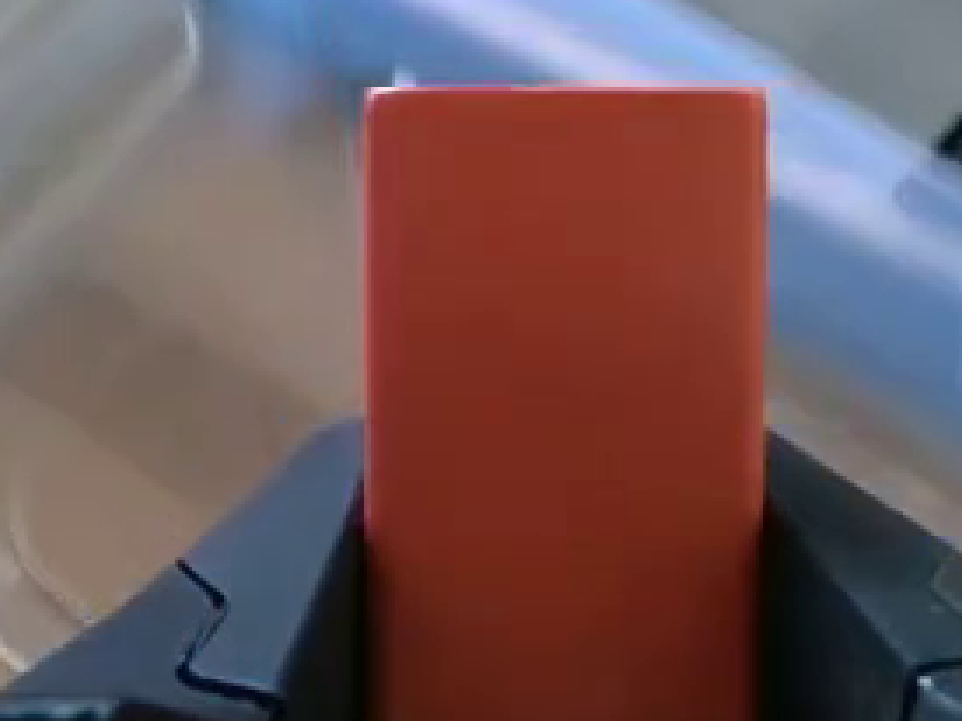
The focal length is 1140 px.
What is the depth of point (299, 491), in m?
0.087
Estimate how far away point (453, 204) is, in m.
0.083
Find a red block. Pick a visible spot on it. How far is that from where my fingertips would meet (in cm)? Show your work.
Where the fingertips would meet: at (531, 466), depth ≈ 10.9 cm
Red block: at (564, 463), depth ≈ 8.2 cm
Ahead = object depth - fingertip depth = 8.2 - 10.9 = -2.7 cm
Right of the fingertips ≈ 0.0 cm
Down from the fingertips ≈ -0.5 cm
Total distance = √(ahead² + right² + down²) = √((-2.7)² + 0.0² + (-0.5)²) = 2.7 cm
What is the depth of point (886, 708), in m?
0.064
